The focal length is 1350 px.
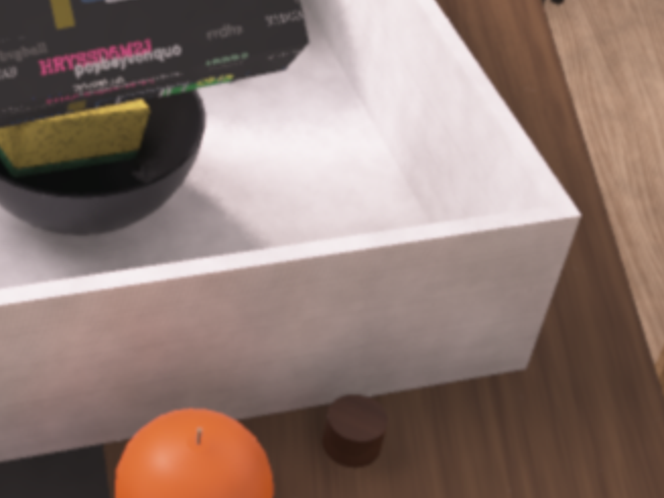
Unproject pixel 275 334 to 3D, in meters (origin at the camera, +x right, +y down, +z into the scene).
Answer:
(-0.029, 0.044, 0.701)

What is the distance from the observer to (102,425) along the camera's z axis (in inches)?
27.80

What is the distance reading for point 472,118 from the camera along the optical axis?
0.796 meters

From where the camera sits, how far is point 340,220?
2.839ft

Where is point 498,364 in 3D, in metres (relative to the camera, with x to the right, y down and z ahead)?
(0.094, 0.066, 0.786)

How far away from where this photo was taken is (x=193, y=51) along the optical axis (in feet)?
2.397

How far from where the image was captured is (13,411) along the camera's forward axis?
674mm

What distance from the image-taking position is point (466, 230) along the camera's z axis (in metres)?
0.696

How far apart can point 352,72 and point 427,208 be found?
14.1cm

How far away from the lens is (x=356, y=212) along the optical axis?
87.3cm

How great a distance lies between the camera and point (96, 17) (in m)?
0.721

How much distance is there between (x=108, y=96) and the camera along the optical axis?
0.756 m

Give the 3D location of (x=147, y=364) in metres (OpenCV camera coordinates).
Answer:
(-0.094, 0.059, 0.684)
